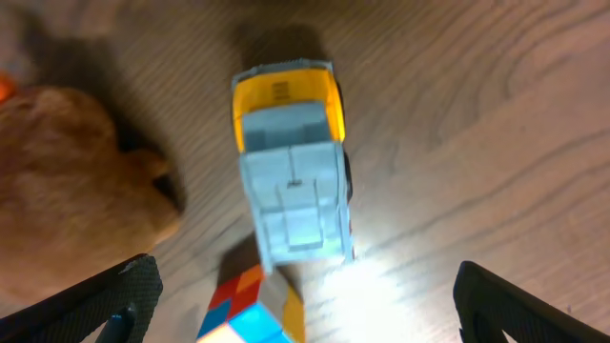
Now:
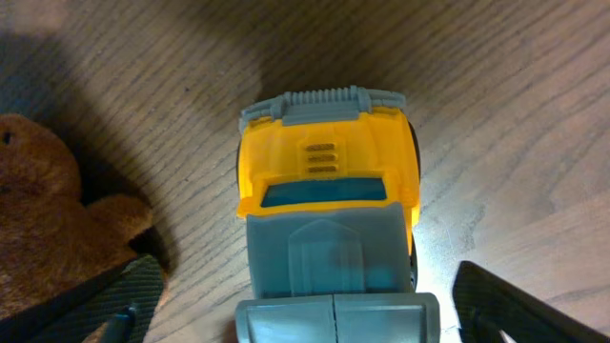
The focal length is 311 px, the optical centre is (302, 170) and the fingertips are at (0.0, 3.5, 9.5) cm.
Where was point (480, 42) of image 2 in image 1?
[378, 33]
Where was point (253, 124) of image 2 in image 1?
[240, 80]
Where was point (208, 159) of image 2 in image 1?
[209, 120]
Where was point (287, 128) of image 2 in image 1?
[261, 77]
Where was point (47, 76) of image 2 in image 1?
[96, 67]
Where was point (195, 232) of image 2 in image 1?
[199, 177]
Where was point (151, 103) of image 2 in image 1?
[168, 82]
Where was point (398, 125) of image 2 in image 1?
[325, 74]
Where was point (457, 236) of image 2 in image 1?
[384, 164]
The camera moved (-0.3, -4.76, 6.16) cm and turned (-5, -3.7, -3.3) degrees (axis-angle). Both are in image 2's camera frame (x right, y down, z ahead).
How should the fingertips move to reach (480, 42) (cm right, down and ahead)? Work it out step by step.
Same point in image 1: (378, 33)
Lens distortion: small
With the camera's turn undone = (378, 33) rotated by (5, 3.7, 3.3) degrees = (413, 2)
Disparity in x = 413 - 480 = -67 px
Pixels from centre = 413 - 302 = 111 px
Depth = (focal length · move right - pixels from centre · move ahead) / disparity = (311 · (-0.3) - 111 · 6.16) / (-67) = (-93.3 - 683.76) / (-67) = -777.06 / (-67) = 11.6 cm
Right of the camera ≈ 6.8 cm
Down from the camera ≈ -4.8 cm
Offset = (right, down, depth) - fingertips = (6.8, -4.8, 11.6) - (0.0, 3.5, 9.5) = (6.8, -8.3, 2.1) cm
Would closing now pinch that exact spot? no
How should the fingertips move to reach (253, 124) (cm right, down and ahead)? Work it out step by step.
Same point in image 1: (240, 80)
Lens distortion: small
With the camera's turn undone = (240, 80) rotated by (5, 3.7, 3.3) degrees = (265, 48)
Disparity in y = 48 - 124 = -76 px
Pixels from centre = 48 - 170 = -122 px
Depth = (focal length · move down - pixels from centre · move ahead) / disparity = (311 · (-4.76) - (-122) · 6.16) / (-76) = (-1480.36 - (-751.52)) / (-76) = -728.84 / (-76) = 9.6 cm
Right of the camera = (x - centre x) · depth / focal length = (253 - 302) · 9.6 / 311 = -1.5 cm
Down from the camera = (y - centre y) · depth / focal length = (124 - 170) · 9.6 / 311 = -1.4 cm
Offset = (right, down, depth) - fingertips = (-1.5, -1.4, 9.6) - (0.0, 3.5, 9.5) = (-1.5, -4.9, 0.1) cm
Would closing now pinch that exact spot? no
